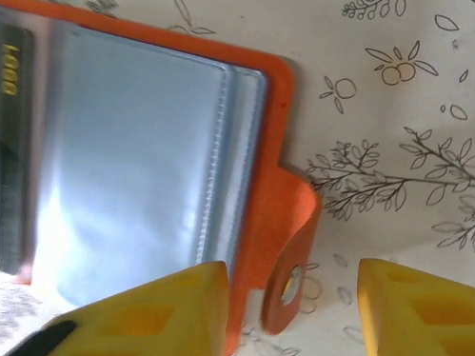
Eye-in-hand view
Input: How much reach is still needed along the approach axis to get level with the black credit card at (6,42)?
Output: 1.9 inches along the approach axis.
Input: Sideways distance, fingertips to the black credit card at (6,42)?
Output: 3.6 inches to the left, more or less.
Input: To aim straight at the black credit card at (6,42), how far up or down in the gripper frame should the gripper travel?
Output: Approximately 2.0 inches up.
